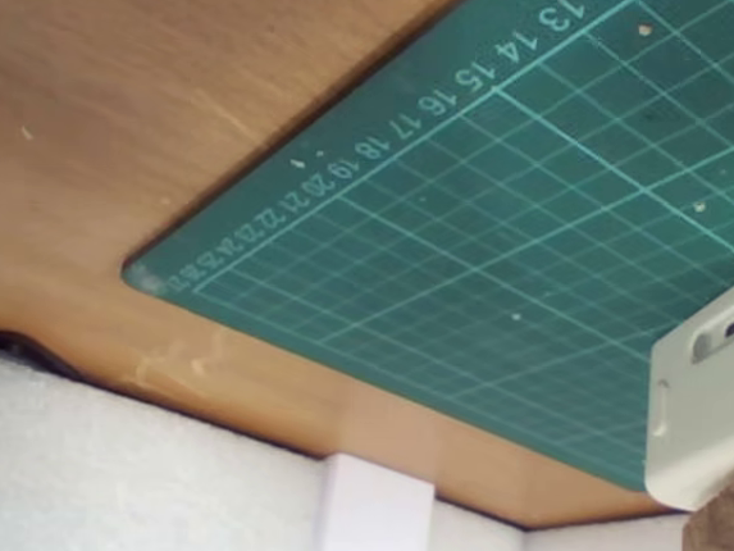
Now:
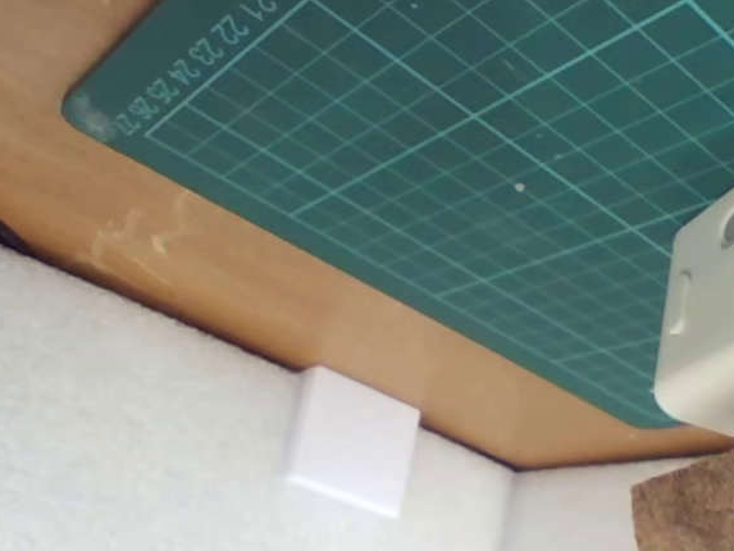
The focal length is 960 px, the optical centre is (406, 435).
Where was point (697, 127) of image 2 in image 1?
[662, 271]
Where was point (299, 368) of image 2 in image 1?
[322, 456]
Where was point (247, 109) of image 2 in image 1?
[282, 270]
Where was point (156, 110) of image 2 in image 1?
[204, 273]
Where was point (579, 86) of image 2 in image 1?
[562, 247]
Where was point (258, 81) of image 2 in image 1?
[291, 251]
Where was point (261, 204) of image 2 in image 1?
[292, 335]
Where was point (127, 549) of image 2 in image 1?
out of view
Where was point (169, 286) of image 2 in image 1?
[205, 397]
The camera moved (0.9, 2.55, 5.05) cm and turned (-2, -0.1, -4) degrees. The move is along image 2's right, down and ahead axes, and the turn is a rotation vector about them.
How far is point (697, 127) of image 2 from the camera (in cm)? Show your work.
In image 1: (662, 271)
Lens distortion: small
With the camera's turn undone = (662, 271) rotated by (2, 0.1, 4) degrees = (677, 255)
Parallax in y = 255 - 127 = 128 px
Pixels from centre = 255 - 435 = -180 px
Depth = (focal length × move down - pixels from centre × move ahead) / parallax = (960 × 2.55 - (-180) × 5.05) / 128 = (2448 - (-909)) / 128 = 3357 / 128 = 26.2 cm
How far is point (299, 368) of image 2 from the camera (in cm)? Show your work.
In image 1: (322, 456)
Lens distortion: small
With the camera's turn undone = (322, 456) rotated by (2, 0.1, 4) degrees = (324, 417)
Parallax in y = 417 - 368 = 49 px
Pixels from centre = 417 - 435 = -18 px
Depth = (focal length × move down - pixels from centre × move ahead) / parallax = (960 × 2.55 - (-18) × 5.05) / 49 = (2448 - (-90.9)) / 49 = 2538.9 / 49 = 51.8 cm
